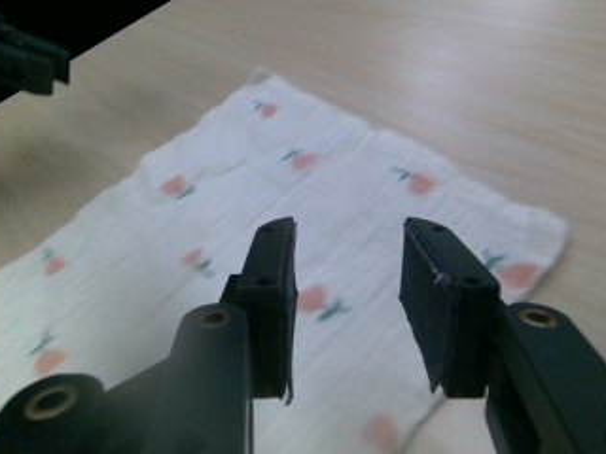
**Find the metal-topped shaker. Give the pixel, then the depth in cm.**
Can't see any metal-topped shaker.

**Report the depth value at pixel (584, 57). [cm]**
27.8

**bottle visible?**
No.

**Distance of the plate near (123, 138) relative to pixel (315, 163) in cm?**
Not in this picture.

